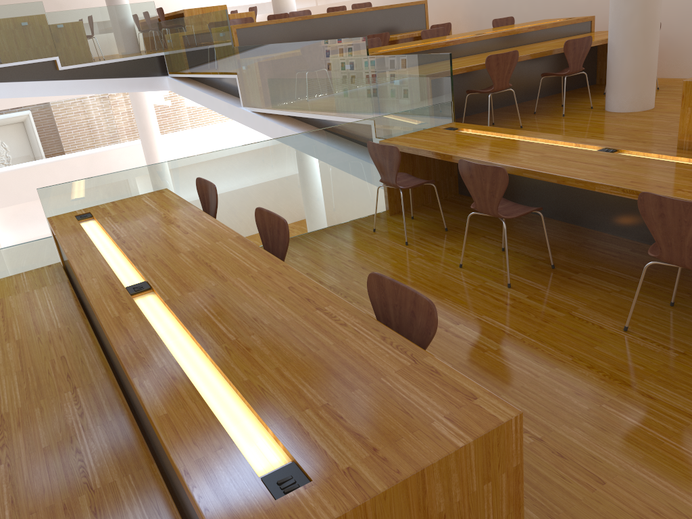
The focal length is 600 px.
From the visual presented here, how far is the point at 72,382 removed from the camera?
8.05ft

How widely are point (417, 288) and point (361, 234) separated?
42.2 inches

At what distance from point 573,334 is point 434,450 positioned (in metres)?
1.74

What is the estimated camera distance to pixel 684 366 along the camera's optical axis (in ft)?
8.31

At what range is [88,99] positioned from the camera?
13.6 metres

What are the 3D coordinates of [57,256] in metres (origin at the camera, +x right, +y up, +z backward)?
(-1.88, 0.02, -3.90)

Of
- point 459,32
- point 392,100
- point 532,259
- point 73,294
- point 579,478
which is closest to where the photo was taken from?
point 579,478

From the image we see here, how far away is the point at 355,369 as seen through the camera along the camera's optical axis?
1720 mm

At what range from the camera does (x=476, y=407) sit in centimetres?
150

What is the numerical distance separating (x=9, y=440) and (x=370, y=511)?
1522 mm

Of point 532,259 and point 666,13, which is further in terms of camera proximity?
point 666,13

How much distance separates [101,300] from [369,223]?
262cm

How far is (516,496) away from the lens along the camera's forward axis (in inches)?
60.7

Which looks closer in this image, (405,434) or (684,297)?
(405,434)

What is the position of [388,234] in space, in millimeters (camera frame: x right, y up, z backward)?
(318, 188, -4442)

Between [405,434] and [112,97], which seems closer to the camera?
[405,434]

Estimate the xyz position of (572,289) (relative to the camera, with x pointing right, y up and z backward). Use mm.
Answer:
(1245, -165, -3290)

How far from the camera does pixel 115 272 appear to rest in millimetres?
2751

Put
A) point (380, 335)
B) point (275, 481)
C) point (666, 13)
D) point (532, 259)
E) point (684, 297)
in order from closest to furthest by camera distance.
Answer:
point (275, 481), point (380, 335), point (684, 297), point (532, 259), point (666, 13)

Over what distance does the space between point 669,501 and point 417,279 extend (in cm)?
196

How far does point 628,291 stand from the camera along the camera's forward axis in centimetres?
319

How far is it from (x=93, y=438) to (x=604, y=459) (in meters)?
1.79

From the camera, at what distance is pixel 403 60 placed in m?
5.24
